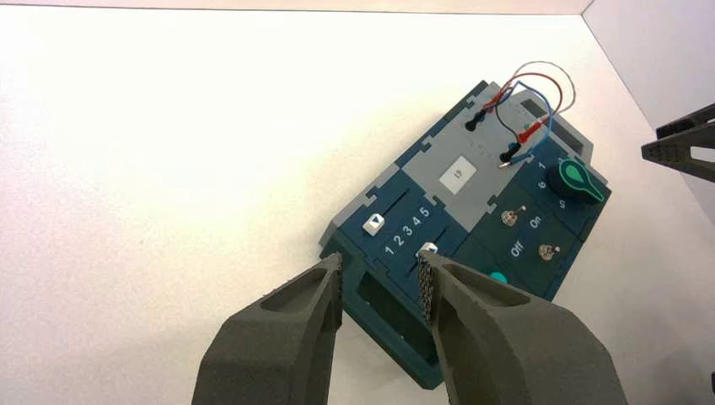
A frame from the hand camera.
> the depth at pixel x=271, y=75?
49.7 centimeters from the camera.
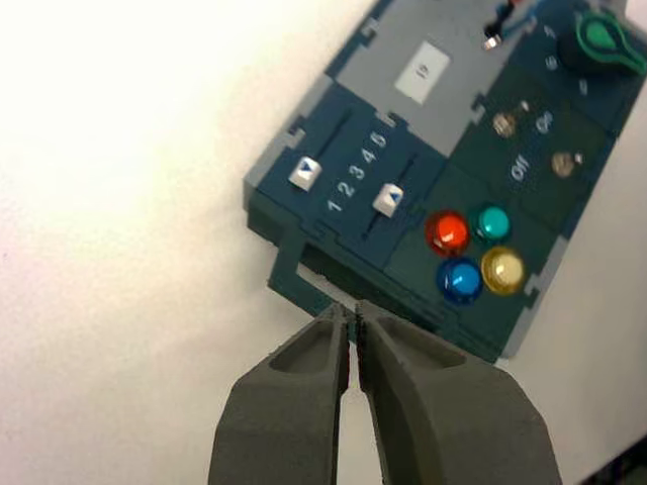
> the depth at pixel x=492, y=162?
31.7 centimeters from the camera.
